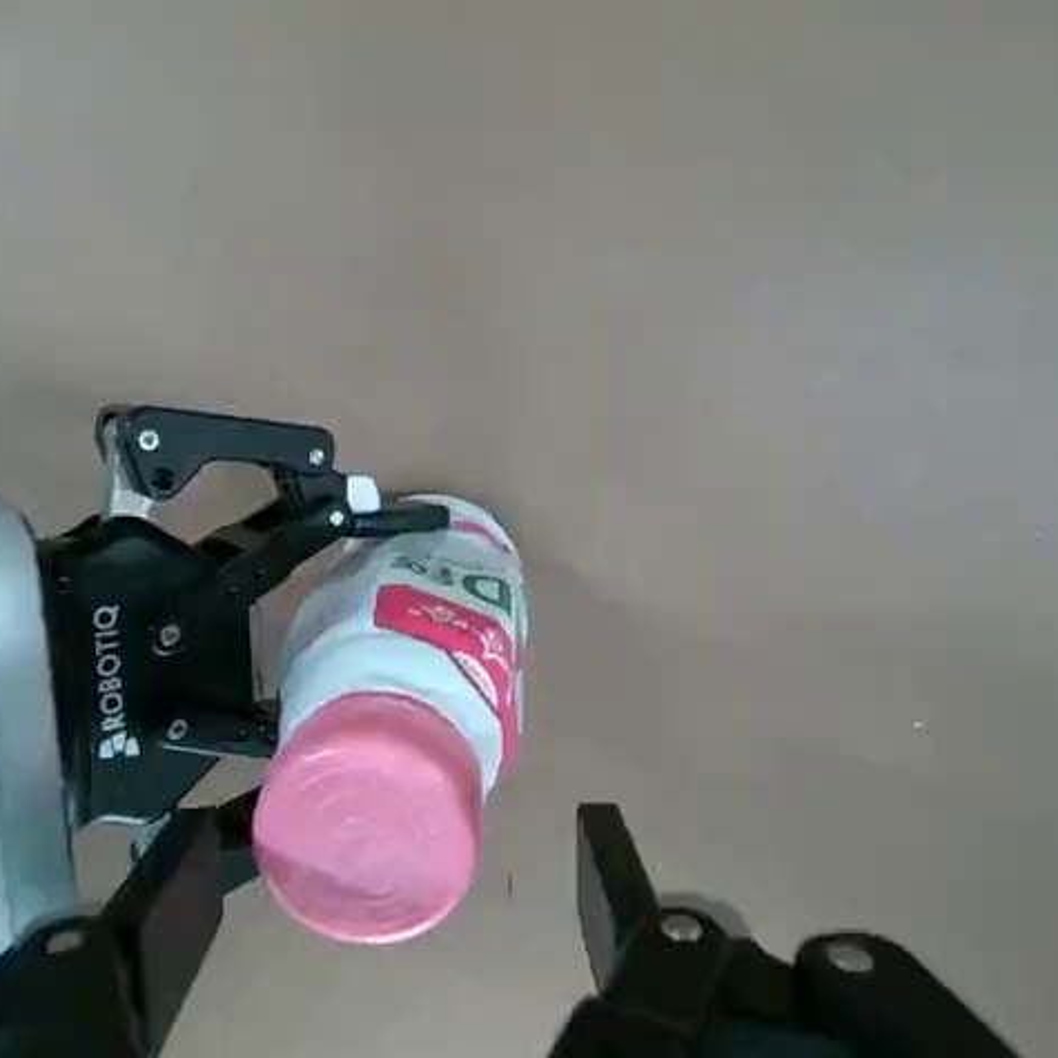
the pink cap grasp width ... 1.5 inches.
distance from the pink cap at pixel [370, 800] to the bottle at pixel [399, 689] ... 1.0 inches.
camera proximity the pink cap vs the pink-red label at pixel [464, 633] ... The pink cap.
